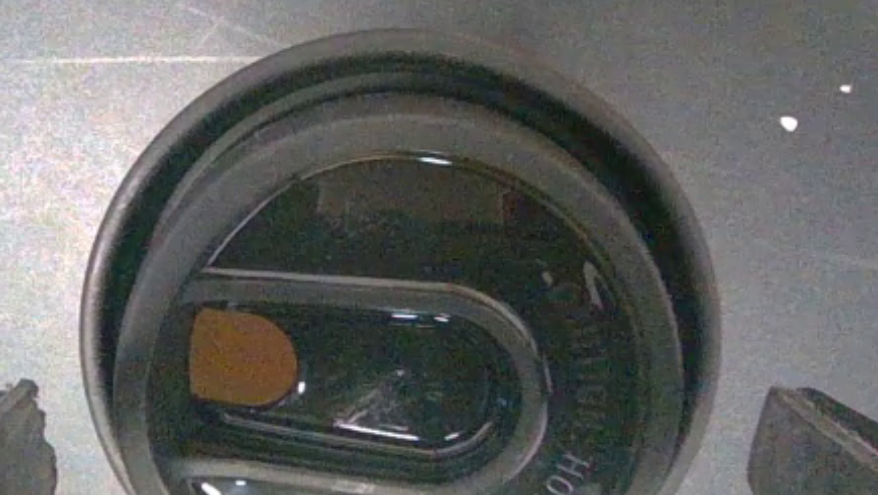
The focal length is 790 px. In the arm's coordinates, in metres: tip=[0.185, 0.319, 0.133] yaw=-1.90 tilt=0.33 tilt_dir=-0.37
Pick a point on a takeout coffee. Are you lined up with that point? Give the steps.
Takeout coffee: pixel (398, 336)
Spot straight below the gripper: (401, 409)
Offset right in the picture ≈ -0.001 m
Offset up in the picture ≈ 0.009 m
Picture right, in the arm's axes = (cos(yaw), sin(yaw)) = (cos(-1.90), sin(-1.90)) = (-0.323, -0.946)
Picture up, in the arm's axes = (-sin(yaw), cos(yaw)) = (0.946, -0.323)
Move = offset right · picture right + offset up · picture up = -0.001 · (-0.323, -0.946) + 0.009 · (0.946, -0.323) = (0.009, -0.002) m
New position = tip + move = (0.185, 0.319) + (0.009, -0.002) = (0.194, 0.317) m
Distance to move = √(0.009² + (-0.002)²) = 0.009 m
Lined up (within 0.02 m)? 0.009 < 0.02, so yes
